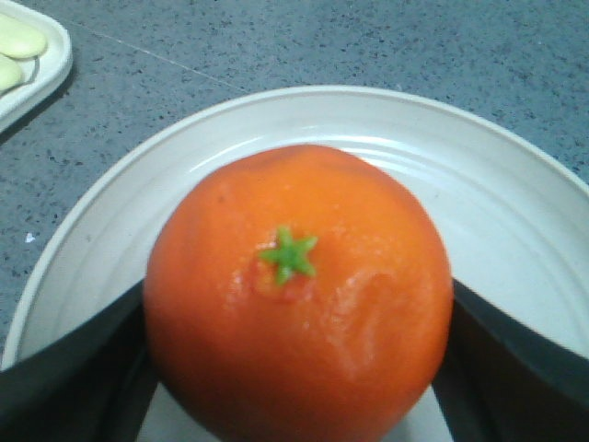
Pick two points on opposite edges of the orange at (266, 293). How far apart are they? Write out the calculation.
True span ≈ 6.2 cm
Edges: (144, 293), (451, 293)
Span in the image = 451 − 144 = 307 px
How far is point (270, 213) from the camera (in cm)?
8.7
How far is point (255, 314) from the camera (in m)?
0.08
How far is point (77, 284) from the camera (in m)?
0.14
